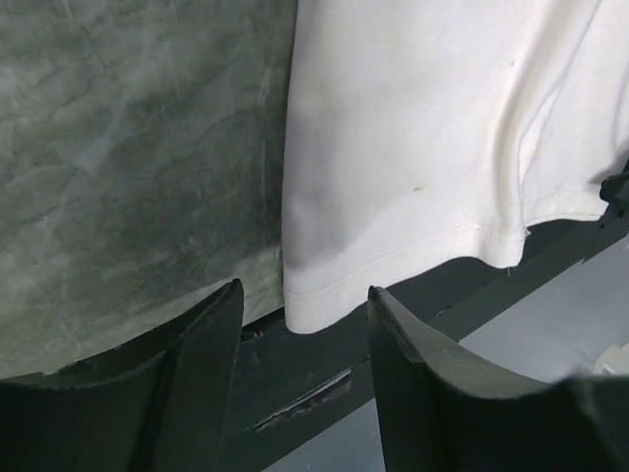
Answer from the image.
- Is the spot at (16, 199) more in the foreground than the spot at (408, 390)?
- No
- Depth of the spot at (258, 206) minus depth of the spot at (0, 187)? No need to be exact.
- 0.04 m
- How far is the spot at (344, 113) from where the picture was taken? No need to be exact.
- 0.14 m
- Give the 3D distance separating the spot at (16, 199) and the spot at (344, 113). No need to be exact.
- 0.10 m
